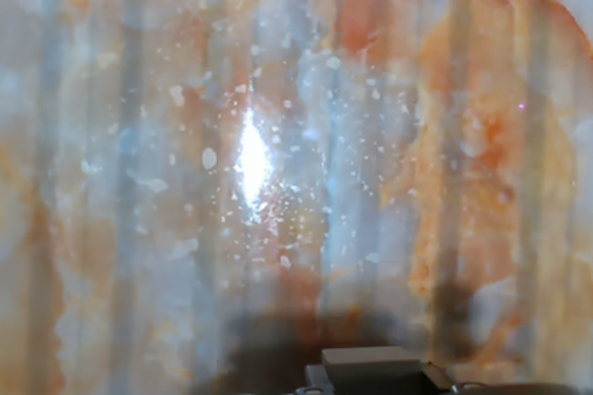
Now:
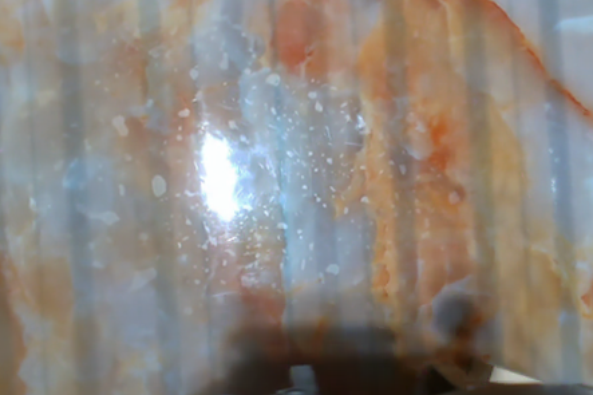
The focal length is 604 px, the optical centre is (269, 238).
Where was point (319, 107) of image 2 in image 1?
[376, 95]
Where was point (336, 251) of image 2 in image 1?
[378, 240]
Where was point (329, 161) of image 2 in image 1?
[381, 150]
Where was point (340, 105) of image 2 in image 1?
[398, 94]
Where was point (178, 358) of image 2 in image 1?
[212, 330]
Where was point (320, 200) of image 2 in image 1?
[367, 188]
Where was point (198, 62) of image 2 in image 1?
[260, 38]
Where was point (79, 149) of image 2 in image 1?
[134, 114]
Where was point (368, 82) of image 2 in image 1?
[428, 74]
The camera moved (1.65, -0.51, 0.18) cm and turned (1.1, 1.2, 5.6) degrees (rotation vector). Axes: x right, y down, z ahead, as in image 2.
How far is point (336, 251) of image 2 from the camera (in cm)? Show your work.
In image 1: (378, 240)
Lens distortion: small
With the camera's turn undone = (378, 240) rotated by (-1.1, -1.2, -5.6) degrees = (365, 242)
Parallax in x = 365 − 336 = 29 px
Pixels from centre = 365 − 269 = 96 px
Depth = (focal length × move right − pixels from centre × move ahead) / parallax = (604 × 1.65 − 96 × 0.18) / 29 = (996.6 − 17.28) / 29 = 979.32 / 29 = 33.8 cm
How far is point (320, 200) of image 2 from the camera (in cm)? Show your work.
In image 1: (367, 188)
Lens distortion: small
With the camera's turn undone = (367, 188) rotated by (-1.1, -1.2, -5.6) degrees = (349, 191)
Parallax in x = 349 − 320 = 29 px
Pixels from centre = 349 − 269 = 80 px
Depth = (focal length × move right − pixels from centre × move ahead) / parallax = (604 × 1.65 − 80 × 0.18) / 29 = (996.6 − 14.4) / 29 = 982.2 / 29 = 33.9 cm
